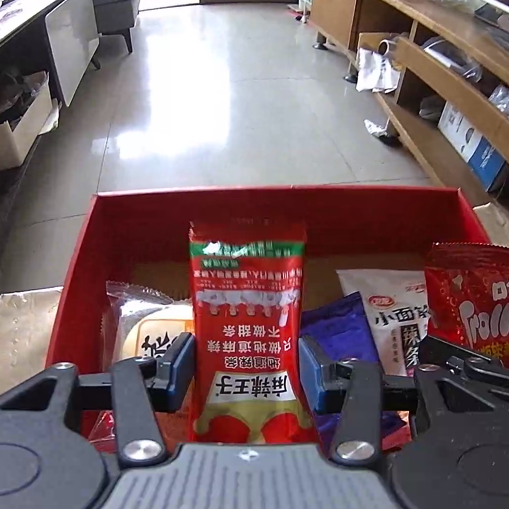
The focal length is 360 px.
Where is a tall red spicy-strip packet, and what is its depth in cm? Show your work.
Location: (248, 328)
Edges: (194, 330), (298, 330)
Apparent span = 298 - 194 = 104 px
Actual span ≈ 4.2 cm
Depth = focal length × actual span / apparent span = 360 × 4.2 / 104 = 14.5 cm
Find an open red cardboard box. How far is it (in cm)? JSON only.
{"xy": [274, 207], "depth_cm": 24.9}
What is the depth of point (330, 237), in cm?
26.7
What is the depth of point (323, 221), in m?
0.258
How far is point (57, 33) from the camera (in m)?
0.695
